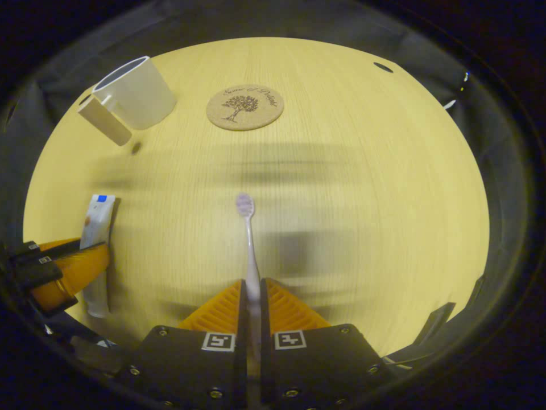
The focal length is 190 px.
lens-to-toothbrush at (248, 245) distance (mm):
149
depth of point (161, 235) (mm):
148
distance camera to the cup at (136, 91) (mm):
116
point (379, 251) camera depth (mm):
151
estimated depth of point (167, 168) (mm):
165
